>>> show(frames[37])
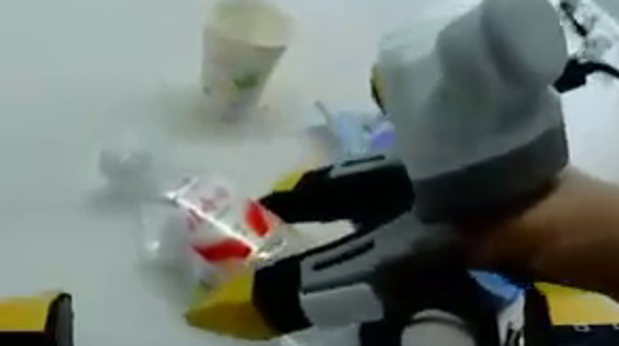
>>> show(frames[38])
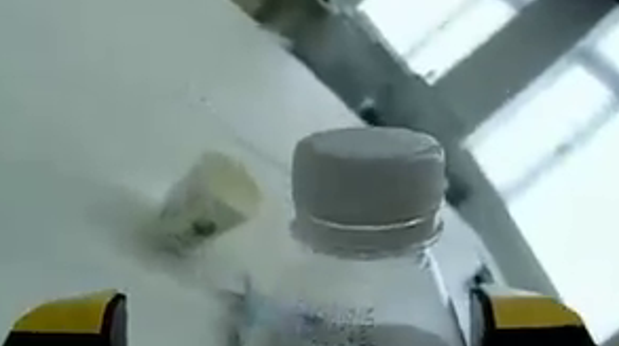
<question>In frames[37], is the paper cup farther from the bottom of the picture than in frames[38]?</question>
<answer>yes</answer>
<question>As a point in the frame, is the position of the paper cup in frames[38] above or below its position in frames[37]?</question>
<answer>below</answer>
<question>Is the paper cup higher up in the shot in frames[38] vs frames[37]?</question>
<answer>no</answer>
